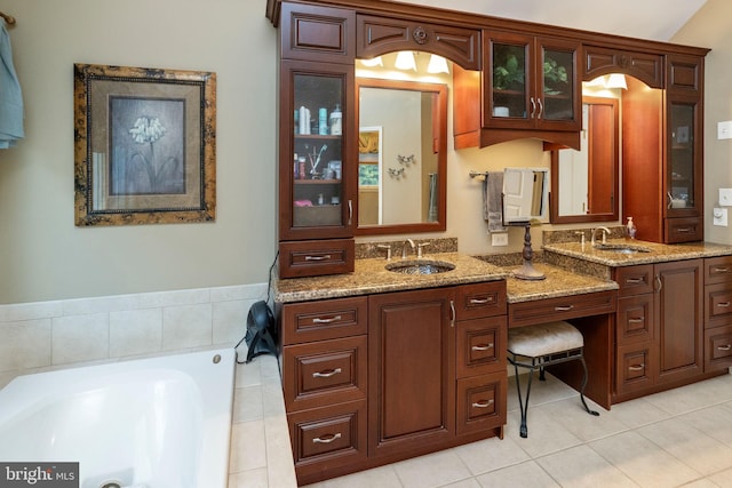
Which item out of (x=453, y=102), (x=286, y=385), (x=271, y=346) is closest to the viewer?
(x=286, y=385)

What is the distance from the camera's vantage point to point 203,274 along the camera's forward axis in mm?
2111

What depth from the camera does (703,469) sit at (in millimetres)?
1880

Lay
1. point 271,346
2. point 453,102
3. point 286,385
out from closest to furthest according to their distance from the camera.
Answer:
point 286,385 < point 271,346 < point 453,102

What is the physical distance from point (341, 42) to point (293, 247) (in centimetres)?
102

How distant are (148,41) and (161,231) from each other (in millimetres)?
937

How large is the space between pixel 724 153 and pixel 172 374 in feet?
12.4

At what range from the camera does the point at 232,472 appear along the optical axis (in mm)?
1242

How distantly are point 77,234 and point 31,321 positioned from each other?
0.46 m

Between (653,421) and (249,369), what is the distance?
2285 mm

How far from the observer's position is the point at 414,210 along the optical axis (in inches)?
98.0

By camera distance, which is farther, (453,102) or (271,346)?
(453,102)

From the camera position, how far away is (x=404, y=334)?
6.12 ft

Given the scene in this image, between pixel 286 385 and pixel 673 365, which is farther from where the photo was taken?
pixel 673 365

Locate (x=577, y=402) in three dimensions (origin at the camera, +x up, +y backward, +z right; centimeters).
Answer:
(-100, -247, 133)

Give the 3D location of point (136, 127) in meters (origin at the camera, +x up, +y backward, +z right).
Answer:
(0.58, -1.94, -1.13)

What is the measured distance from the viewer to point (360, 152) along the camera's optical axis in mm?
2346

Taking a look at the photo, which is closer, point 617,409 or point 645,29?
point 617,409

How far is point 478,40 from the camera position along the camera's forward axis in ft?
7.16

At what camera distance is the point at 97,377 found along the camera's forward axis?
176 cm

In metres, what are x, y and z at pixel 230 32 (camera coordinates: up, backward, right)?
(1.10, -2.05, -0.71)

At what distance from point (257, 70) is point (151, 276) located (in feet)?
4.00

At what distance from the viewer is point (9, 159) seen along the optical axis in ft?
5.91
